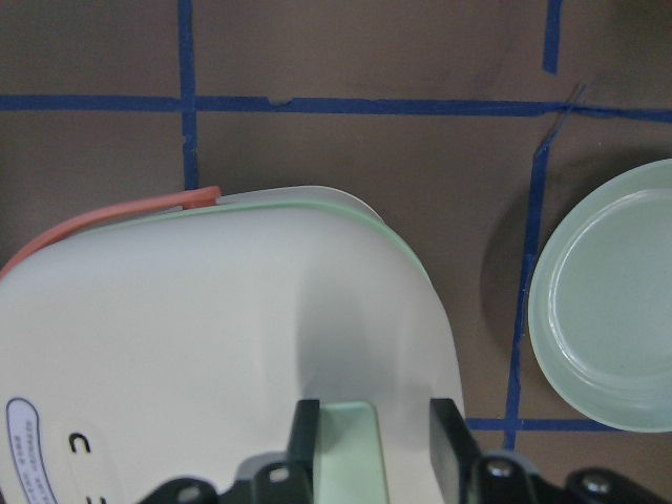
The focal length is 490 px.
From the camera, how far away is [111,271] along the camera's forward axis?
17.1 cm

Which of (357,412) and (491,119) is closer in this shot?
(357,412)

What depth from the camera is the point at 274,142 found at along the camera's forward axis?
1.101ft

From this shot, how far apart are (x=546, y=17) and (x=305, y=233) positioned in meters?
0.25

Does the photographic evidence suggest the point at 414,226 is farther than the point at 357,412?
Yes

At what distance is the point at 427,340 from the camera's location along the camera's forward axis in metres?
0.18

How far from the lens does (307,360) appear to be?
0.17m

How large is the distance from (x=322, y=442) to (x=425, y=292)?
66 millimetres

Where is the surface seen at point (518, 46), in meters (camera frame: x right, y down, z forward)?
(0.117, -0.134, 0.322)

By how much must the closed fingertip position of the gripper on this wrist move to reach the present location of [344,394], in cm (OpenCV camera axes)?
(-1.0, -0.7, 1.6)

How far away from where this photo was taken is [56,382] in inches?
6.86

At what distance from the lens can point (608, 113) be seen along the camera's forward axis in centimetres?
33.1

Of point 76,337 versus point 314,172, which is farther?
point 314,172

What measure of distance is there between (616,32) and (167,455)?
14.13 inches

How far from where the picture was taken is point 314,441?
130 millimetres

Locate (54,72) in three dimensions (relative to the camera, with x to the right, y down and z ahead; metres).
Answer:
(-0.195, -0.119, 0.327)

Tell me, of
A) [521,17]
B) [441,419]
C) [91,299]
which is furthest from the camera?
[521,17]

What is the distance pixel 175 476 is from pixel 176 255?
0.273ft

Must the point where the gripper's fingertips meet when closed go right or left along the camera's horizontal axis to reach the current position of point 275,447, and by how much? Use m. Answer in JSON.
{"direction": "left", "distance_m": 0.035}

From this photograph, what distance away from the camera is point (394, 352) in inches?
6.89

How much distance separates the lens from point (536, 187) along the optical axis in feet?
1.12

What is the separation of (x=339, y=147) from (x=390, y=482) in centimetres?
22.2

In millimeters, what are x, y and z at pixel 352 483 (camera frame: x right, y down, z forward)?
(3, 75, 155)

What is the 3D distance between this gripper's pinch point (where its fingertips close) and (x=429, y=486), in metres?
0.04

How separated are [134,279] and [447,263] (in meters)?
0.24

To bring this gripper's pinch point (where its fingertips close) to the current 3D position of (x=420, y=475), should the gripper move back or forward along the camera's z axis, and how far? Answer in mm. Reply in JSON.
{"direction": "forward", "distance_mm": 21}

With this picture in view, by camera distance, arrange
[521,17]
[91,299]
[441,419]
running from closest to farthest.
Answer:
[441,419] → [91,299] → [521,17]
